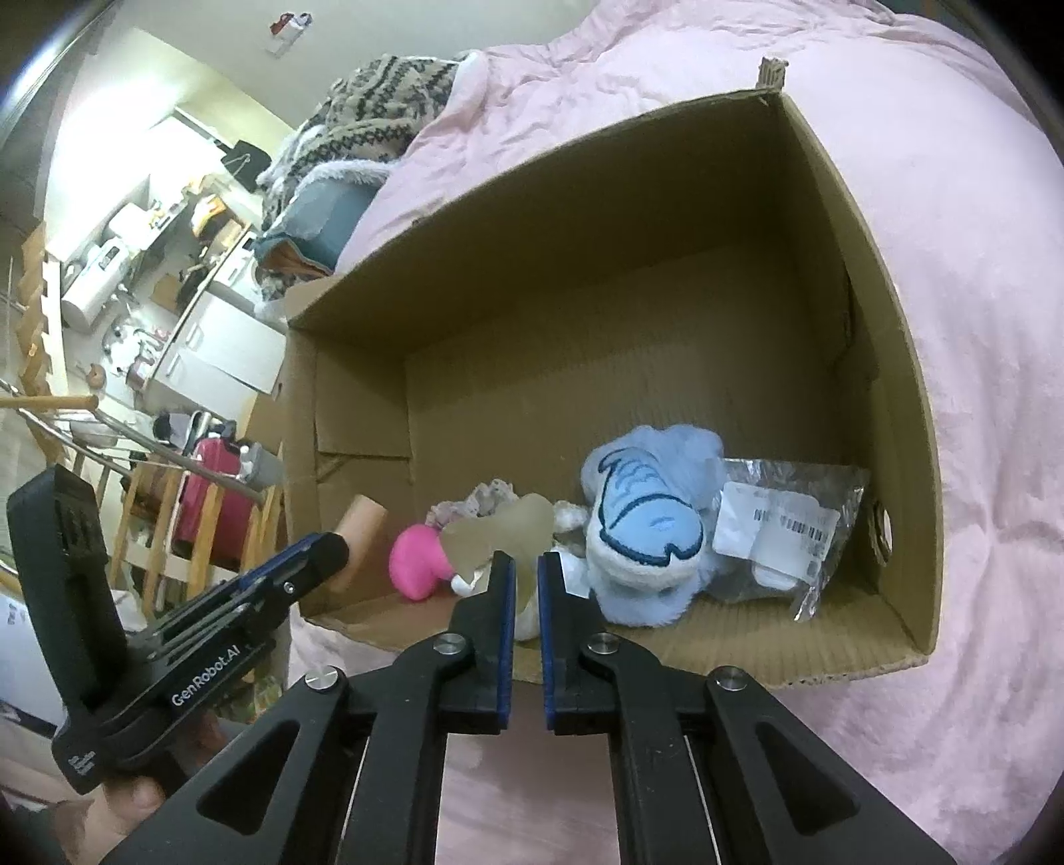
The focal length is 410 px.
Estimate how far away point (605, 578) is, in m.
0.150
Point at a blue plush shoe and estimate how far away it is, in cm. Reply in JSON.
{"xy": [644, 533], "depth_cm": 13.0}
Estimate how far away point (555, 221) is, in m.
0.159
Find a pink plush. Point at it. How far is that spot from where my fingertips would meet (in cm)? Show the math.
Where the fingertips would meet: at (532, 573), depth ≈ 12.9 cm
Pink plush: at (415, 559), depth ≈ 22.6 cm
Forward = object depth - fingertip depth = 22.6 - 12.9 = 9.7 cm
Right of the fingertips ≈ -6.6 cm
Down from the fingertips ≈ 2.1 cm
Straight-line distance = √(forward² + right² + down²) = √(9.7² + (-6.6)² + 2.1²) = 11.9 cm
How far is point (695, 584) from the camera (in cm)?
14.7
